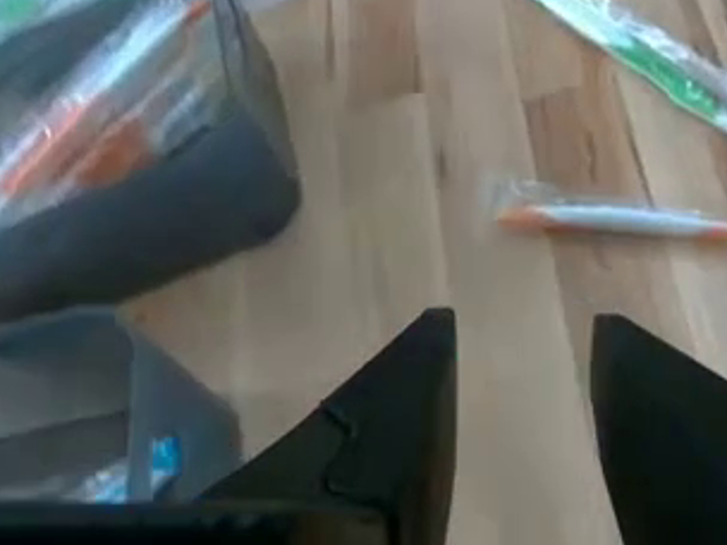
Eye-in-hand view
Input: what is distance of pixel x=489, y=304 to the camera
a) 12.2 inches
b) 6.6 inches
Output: a
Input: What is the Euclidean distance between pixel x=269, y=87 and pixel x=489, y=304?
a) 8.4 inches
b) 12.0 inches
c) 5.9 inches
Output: c
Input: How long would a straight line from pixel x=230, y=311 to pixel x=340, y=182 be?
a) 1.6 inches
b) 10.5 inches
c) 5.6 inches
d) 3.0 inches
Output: d
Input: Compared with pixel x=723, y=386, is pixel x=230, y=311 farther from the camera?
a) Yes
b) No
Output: a
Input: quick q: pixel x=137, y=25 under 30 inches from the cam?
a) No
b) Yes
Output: b
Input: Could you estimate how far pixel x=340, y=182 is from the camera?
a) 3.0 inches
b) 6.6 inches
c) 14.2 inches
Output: c
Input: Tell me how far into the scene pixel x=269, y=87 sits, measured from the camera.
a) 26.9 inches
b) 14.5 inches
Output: b
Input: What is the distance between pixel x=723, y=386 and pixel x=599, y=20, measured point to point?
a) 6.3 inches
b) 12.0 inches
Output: b
